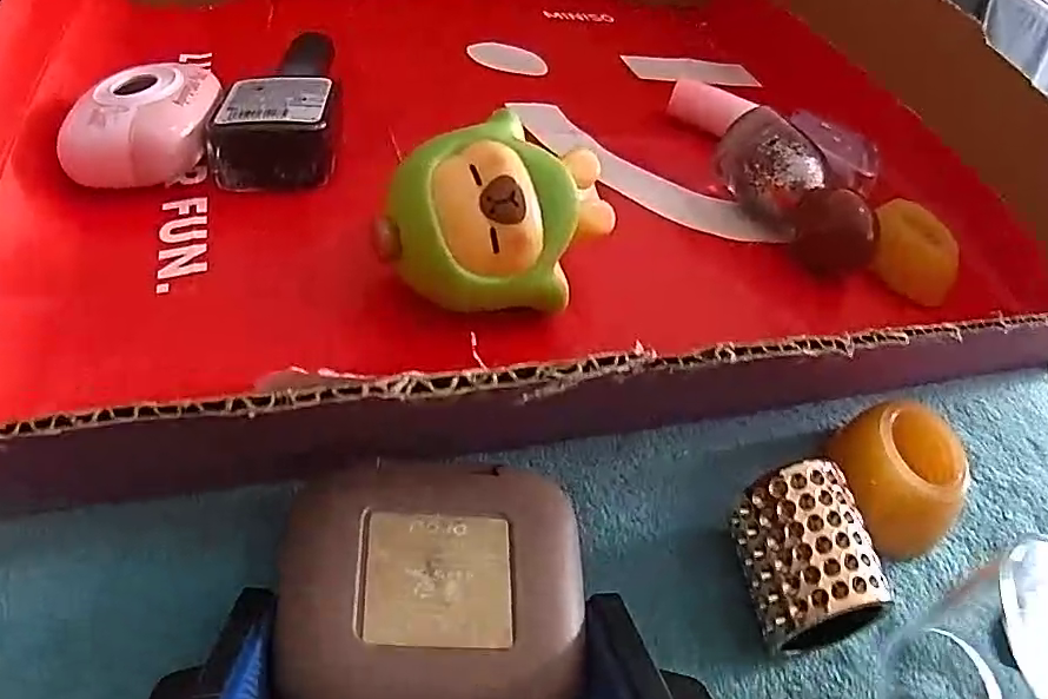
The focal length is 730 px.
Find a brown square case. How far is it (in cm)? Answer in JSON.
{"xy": [435, 607], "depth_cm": 10.7}
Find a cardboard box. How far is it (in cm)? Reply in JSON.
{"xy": [317, 430], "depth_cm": 10.8}
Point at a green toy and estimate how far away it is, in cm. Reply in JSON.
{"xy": [488, 218], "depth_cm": 14.2}
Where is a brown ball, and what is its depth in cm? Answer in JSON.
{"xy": [835, 230], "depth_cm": 17.8}
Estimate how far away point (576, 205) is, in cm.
14.7
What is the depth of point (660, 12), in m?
0.312
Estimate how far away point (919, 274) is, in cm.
18.4
